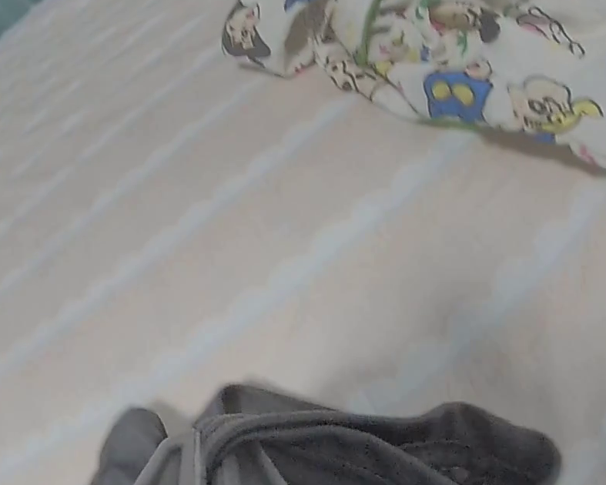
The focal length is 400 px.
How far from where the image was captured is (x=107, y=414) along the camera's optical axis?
20.4 cm

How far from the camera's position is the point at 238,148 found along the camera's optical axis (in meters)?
0.274

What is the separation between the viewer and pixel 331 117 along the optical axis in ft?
0.862

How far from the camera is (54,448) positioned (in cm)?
20.0

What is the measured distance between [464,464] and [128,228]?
0.810 ft

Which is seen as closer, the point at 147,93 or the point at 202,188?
the point at 202,188

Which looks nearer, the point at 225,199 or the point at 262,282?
the point at 262,282

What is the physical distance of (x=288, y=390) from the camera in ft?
0.620

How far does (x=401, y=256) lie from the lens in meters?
0.206

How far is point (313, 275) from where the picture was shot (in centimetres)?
21.5

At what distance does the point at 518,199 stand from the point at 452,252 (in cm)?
4.6

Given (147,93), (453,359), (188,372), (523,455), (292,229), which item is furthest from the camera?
(147,93)

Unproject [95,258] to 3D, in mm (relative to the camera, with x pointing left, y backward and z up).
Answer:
(151, -265, -13)

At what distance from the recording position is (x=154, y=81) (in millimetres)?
354

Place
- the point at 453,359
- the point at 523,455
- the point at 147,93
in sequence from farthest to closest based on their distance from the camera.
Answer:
the point at 147,93
the point at 453,359
the point at 523,455

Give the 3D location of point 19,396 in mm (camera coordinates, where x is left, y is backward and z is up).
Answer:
(193, -224, -114)

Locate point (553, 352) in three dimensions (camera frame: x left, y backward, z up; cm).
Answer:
(-11.2, -16.7, -4.7)

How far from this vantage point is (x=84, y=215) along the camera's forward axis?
11.50 inches

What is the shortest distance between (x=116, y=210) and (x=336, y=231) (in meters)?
0.172

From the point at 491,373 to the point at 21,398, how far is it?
28.6cm

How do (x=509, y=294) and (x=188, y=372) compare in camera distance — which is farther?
(x=188, y=372)

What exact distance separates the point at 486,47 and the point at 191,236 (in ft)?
0.682

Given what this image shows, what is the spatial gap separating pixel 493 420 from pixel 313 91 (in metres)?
0.230
